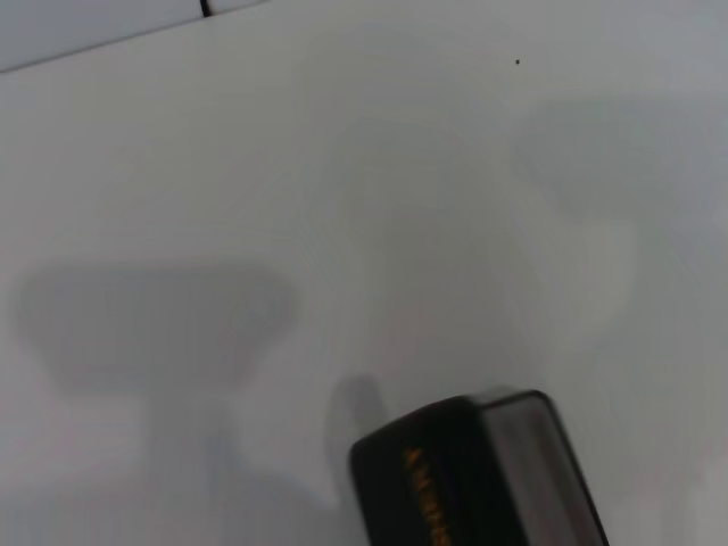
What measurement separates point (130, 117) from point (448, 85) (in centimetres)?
14.2

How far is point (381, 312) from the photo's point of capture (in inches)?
11.09

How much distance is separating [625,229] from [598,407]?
3.09 inches

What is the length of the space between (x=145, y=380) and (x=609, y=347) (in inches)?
7.24

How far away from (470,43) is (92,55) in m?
0.172

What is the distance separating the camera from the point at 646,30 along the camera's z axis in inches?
13.04

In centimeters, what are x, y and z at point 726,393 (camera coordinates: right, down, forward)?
(14.6, 4.6, 27.7)

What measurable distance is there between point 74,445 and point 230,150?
0.134 metres

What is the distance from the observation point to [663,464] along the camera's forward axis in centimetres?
26.7

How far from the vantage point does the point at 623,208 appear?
11.85 inches

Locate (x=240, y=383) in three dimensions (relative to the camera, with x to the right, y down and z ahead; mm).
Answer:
(-45, 42, 270)

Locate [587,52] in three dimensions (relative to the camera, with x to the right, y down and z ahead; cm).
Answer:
(10.7, -10.4, 32.5)

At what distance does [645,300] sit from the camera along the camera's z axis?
28.8 cm

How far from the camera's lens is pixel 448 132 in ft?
1.014

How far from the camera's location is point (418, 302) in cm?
28.4

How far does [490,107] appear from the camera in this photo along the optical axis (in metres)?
0.314

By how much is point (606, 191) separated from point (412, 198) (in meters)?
0.085

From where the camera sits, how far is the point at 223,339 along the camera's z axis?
275 millimetres
